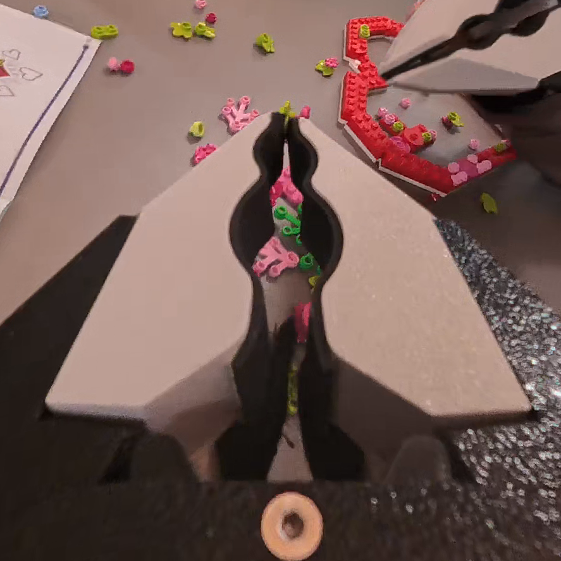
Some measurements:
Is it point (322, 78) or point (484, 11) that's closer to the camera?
Between point (322, 78) and point (484, 11), the one closer to the camera is point (484, 11).

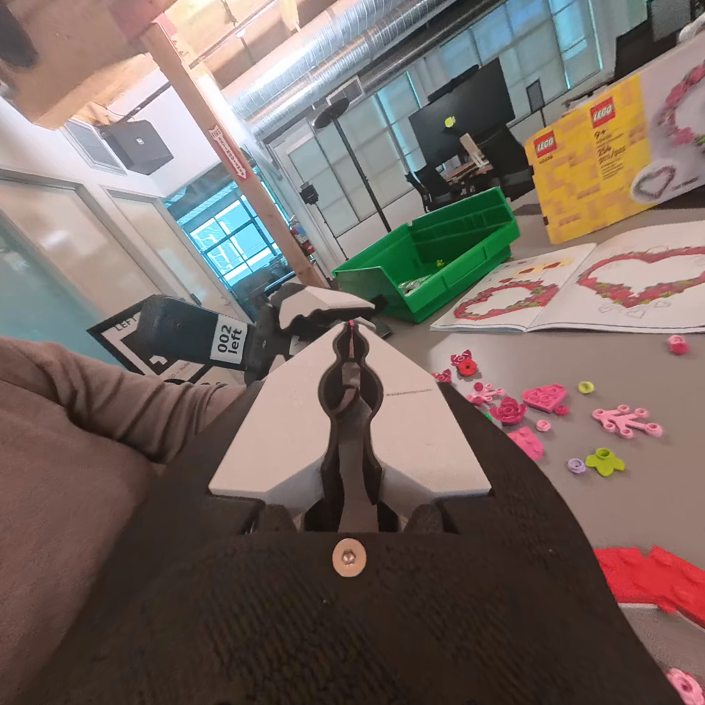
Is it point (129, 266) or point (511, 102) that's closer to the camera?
Between point (129, 266) and point (511, 102), the one closer to the camera is point (129, 266).

